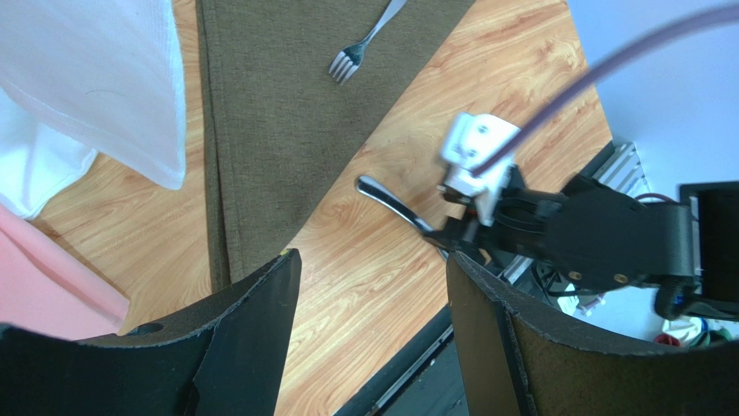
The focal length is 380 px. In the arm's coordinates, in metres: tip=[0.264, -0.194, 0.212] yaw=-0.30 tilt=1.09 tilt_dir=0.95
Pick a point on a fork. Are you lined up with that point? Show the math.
Fork: at (344, 65)
Going straight down, the gripper lands at: (250, 257)
Error right in the picture: about 0.082 m
Error up in the picture: about 0.195 m
Picture right, in the arm's axes = (cos(yaw), sin(yaw)) = (cos(-0.30), sin(-0.30)) = (0.955, -0.296)
Picture up, in the arm's axes = (-sin(yaw), cos(yaw)) = (0.296, 0.955)
Move = error right * picture right + error up * picture up = 0.082 * (0.955, -0.296) + 0.195 * (0.296, 0.955) = (0.136, 0.162) m
New position = tip + move = (0.264, -0.194) + (0.136, 0.162) = (0.400, -0.032) m
Length of the move = sqrt(0.136^2 + 0.162^2) = 0.212 m
Lined up (within 0.02 m)? 0.212 >= 0.02, so no
